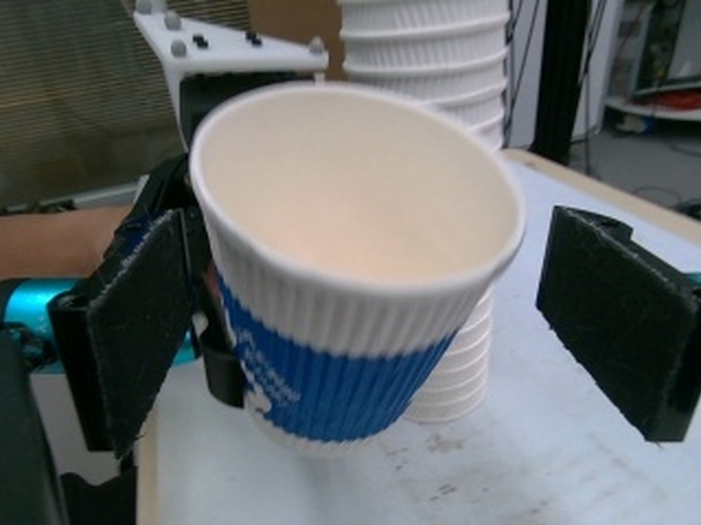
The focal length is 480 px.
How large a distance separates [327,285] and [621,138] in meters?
3.100

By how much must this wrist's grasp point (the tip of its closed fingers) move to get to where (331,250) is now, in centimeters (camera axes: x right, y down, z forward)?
(-0.9, -1.0, 2.4)

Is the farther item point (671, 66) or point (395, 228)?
point (671, 66)

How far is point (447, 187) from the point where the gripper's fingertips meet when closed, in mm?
40

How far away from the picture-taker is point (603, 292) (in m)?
0.089

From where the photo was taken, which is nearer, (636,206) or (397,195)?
(397,195)

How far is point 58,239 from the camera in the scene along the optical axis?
30.3 centimetres

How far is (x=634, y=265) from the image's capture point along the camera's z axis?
8.2 centimetres

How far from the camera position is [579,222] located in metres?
0.095

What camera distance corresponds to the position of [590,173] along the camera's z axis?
92.25 inches

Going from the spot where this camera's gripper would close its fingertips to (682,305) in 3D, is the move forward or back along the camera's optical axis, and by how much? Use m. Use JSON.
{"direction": "back", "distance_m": 0.041}

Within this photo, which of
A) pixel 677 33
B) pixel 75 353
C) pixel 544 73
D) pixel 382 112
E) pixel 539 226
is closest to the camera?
pixel 75 353

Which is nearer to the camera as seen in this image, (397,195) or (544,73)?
(397,195)

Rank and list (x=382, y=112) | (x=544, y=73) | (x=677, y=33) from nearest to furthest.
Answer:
(x=382, y=112), (x=544, y=73), (x=677, y=33)

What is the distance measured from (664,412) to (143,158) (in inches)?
109.77

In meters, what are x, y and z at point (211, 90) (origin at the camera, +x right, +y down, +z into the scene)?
(-0.055, -0.068, 0.186)

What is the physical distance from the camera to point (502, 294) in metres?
0.430

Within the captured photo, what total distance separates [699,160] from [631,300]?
2.836m

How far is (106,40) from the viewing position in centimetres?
219.0

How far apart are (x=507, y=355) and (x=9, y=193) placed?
2665 mm

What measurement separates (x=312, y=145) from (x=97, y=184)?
2721mm

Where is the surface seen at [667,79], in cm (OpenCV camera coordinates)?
(181.5, -105.2, 280.5)

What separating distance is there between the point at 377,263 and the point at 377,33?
11.3cm

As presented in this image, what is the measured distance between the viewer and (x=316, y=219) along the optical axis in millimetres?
135

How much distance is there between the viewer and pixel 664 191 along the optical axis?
2.108 metres

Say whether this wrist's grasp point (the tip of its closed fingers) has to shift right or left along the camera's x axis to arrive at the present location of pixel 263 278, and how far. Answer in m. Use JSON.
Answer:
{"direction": "left", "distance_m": 0.021}

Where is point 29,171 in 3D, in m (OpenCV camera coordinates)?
(-1.595, -0.452, 2.277)
